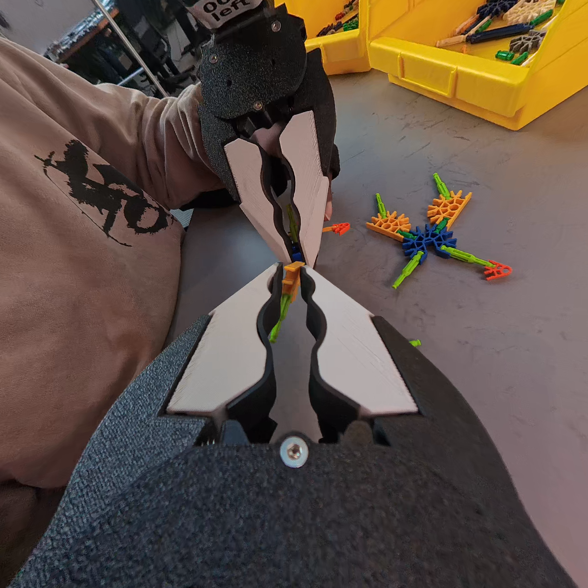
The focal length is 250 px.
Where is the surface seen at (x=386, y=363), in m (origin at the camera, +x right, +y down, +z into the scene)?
(0.029, 0.022, 0.077)

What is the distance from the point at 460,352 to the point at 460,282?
0.052 metres

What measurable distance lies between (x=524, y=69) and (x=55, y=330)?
0.416 meters

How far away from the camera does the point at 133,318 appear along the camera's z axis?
0.841 ft

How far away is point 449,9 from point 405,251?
32.3cm

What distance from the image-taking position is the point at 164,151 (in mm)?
309

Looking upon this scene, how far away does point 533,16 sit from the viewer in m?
0.255

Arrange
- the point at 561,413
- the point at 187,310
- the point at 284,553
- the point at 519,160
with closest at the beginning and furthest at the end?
the point at 284,553
the point at 561,413
the point at 519,160
the point at 187,310

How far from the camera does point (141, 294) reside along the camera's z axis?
269 mm

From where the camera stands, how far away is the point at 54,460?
0.712 feet

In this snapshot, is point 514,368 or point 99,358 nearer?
point 514,368

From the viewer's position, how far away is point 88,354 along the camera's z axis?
0.749 feet

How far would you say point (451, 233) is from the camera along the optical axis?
7.62 inches

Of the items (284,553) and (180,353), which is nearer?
(284,553)

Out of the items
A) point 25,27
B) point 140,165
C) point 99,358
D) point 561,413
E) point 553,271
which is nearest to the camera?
point 561,413

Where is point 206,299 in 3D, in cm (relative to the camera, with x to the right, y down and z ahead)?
(-10.0, 0.6, 28.2)

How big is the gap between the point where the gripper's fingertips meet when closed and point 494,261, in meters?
0.140

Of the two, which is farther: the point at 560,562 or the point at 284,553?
the point at 560,562

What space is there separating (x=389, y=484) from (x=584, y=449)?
153 mm

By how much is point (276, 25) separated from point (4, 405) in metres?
0.317

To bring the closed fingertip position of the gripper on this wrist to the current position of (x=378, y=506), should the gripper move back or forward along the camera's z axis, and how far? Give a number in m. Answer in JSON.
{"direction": "back", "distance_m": 0.108}

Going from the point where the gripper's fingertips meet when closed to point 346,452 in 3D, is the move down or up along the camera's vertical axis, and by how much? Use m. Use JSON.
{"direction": "down", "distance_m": 0.048}

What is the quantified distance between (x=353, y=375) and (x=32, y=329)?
10.24 inches

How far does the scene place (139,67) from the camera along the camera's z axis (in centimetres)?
262.5

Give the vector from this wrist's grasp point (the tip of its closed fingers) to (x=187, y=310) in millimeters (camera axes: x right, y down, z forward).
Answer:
(-123, 33, 134)

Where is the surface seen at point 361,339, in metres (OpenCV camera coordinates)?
(0.023, 0.016, 0.086)

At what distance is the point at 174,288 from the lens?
0.301 metres
